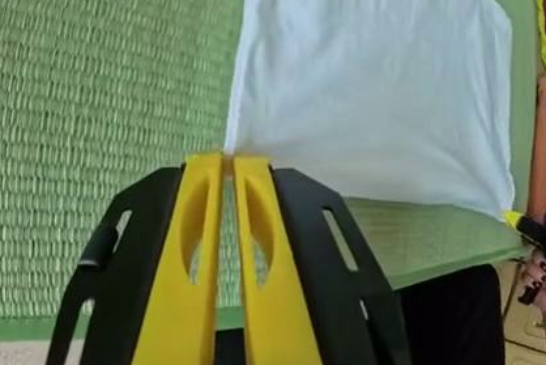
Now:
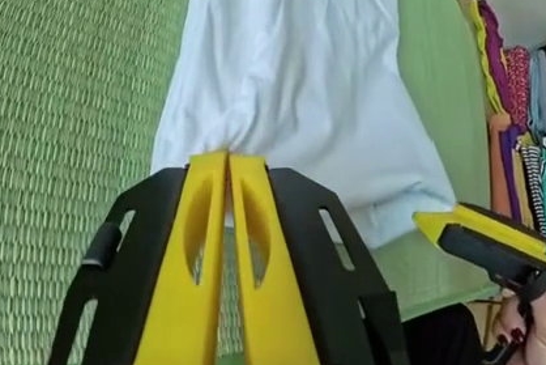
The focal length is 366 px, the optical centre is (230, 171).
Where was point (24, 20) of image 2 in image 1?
[90, 9]
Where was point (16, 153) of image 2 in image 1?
[91, 136]
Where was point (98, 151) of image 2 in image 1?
[164, 128]
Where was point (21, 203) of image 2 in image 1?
[97, 179]
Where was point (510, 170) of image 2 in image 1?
out of view
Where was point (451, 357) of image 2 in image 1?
[471, 316]
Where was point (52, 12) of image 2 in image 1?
out of view
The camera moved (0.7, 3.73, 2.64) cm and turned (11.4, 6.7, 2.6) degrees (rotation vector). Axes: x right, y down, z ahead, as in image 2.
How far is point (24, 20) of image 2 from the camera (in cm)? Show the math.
Match in image 1: (90, 9)
Lens distortion: too large to triangulate
Depth by eye ≈ 20.4 cm
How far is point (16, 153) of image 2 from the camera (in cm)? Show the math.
Match in image 1: (91, 136)
Lens distortion: too large to triangulate
Depth by eye ≈ 19.5 cm
